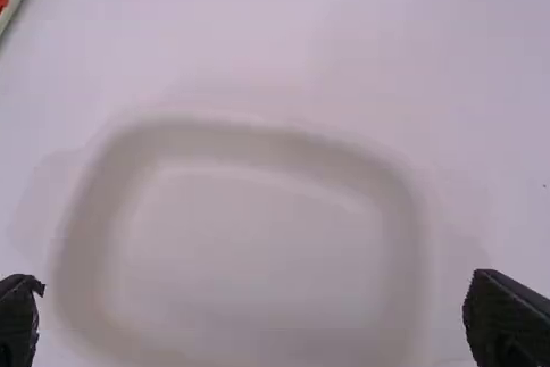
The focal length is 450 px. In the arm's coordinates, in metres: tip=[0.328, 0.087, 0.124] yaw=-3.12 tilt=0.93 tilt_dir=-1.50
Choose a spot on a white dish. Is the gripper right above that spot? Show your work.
White dish: pixel (238, 231)
Where the gripper would land: (274, 337)
Offset right in the picture ≈ -0.020 m
Offset up in the picture ≈ 0.057 m
Picture right, in the arm's axes = (cos(yaw), sin(yaw)) = (cos(-3.12), sin(-3.12)) = (-1.000, -0.022)
Picture up, in the arm's axes = (-sin(yaw), cos(yaw)) = (0.022, -1.000)
Move = offset right * picture right + offset up * picture up = -0.020 * (-1.000, -0.022) + 0.057 * (0.022, -1.000) = (0.021, -0.057) m
Target = tip + move = (0.328, 0.087) + (0.021, -0.057) = (0.349, 0.030) m
Length of the move = sqrt(0.021^2 + (-0.057)^2) = 0.061 m
Lined up (within 0.02 m)? 0.061 >= 0.02, so no
